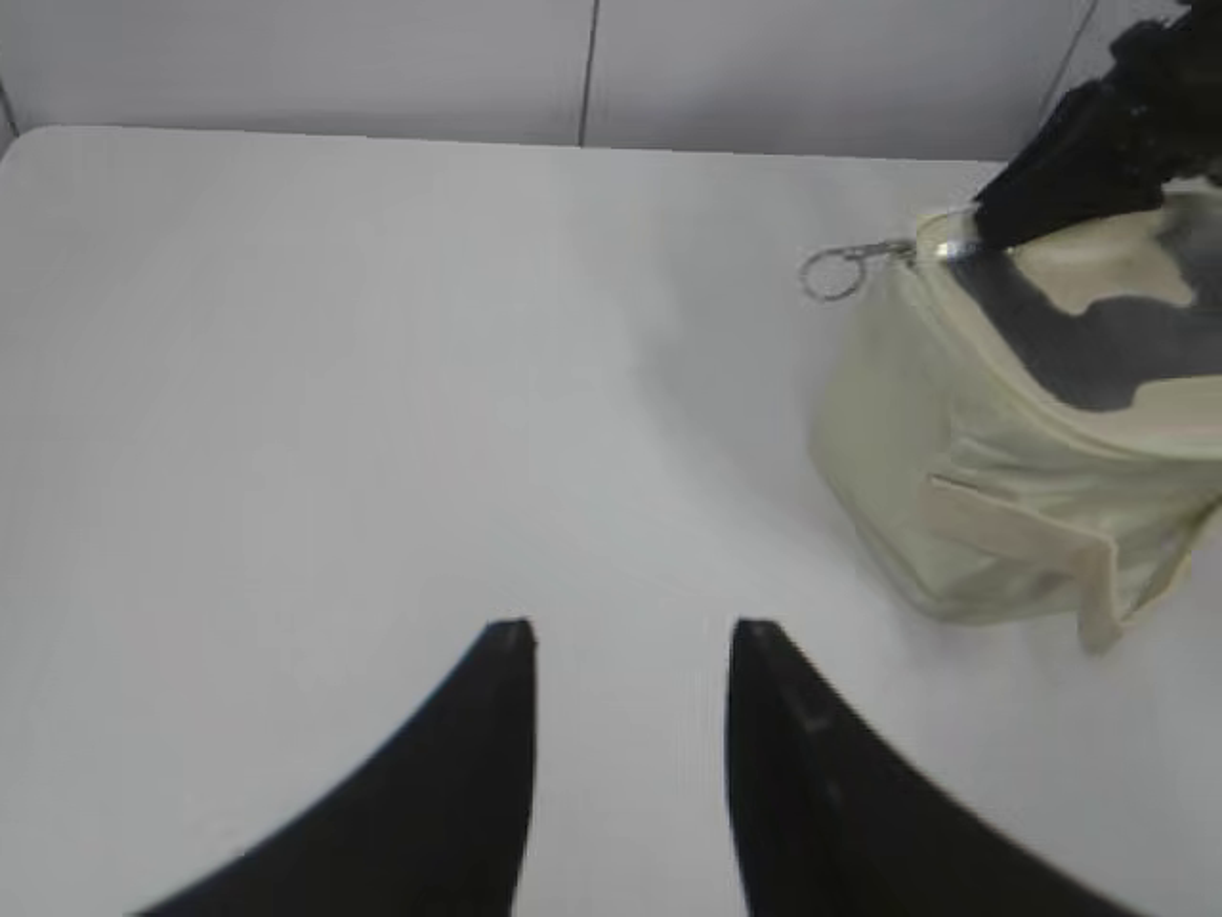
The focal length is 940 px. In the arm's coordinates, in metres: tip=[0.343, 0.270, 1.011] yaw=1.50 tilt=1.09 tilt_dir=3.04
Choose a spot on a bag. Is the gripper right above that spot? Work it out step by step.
Bag: pixel (1012, 467)
Going straight down, the gripper lands: below the image
Gap right in the image ≈ 0.163 m
Gap up in the image ≈ 0.178 m
Image right, in the arm's axes = (cos(yaw), sin(yaw)) = (cos(1.50), sin(1.50)) = (0.071, 0.997)
Image up, in the arm's axes = (-sin(yaw), cos(yaw)) = (-0.997, 0.071)
Move = gap right × image right + gap up × image up = 0.163 × (0.071, 0.997) + 0.178 × (-0.997, 0.071) = (-0.166, 0.175) m
New position = tip + move = (0.343, 0.270) + (-0.166, 0.175) = (0.177, 0.445) m
Length of the move = √((-0.166)² + 0.175²) = 0.241 m
Lined up (within 0.02 m)? 0.241 ≥ 0.02, so no
